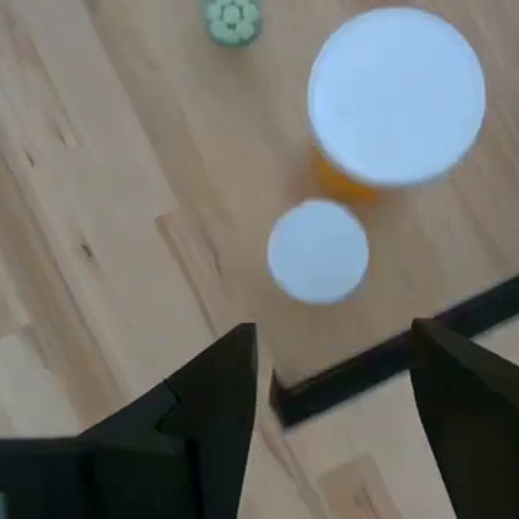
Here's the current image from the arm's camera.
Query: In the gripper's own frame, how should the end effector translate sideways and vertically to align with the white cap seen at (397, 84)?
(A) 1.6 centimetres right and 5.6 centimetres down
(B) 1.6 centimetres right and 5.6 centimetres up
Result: (B) 1.6 centimetres right and 5.6 centimetres up
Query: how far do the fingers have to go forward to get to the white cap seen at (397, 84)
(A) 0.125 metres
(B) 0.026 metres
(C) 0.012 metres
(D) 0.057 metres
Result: (B) 0.026 metres
